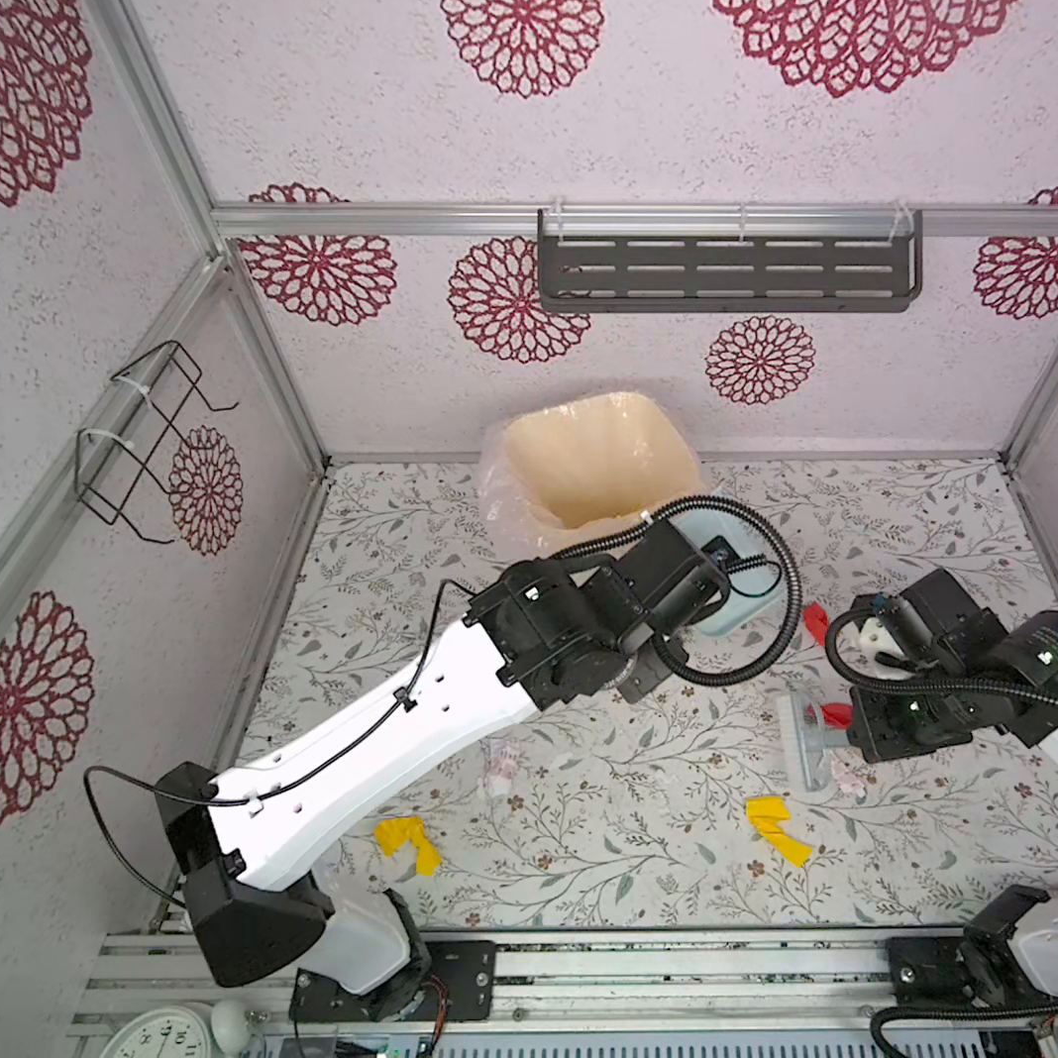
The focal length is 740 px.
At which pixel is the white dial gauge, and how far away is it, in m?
(166, 1031), 0.694 m
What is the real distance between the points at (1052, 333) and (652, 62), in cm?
70.7
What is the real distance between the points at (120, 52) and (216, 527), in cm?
54.4
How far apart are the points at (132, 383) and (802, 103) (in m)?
0.807
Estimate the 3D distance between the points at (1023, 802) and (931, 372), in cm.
64.0
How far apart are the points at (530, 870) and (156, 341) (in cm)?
73.3
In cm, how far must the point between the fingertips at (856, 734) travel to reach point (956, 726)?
17.0
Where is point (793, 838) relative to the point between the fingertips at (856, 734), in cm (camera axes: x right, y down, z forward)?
-3.9, 15.1, 11.3
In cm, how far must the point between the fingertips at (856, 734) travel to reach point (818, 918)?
22.9
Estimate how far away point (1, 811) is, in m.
0.658
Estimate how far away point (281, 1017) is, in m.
0.738
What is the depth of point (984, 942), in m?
0.677
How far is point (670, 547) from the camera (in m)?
0.492
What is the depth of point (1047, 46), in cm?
81.3
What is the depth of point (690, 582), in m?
0.501
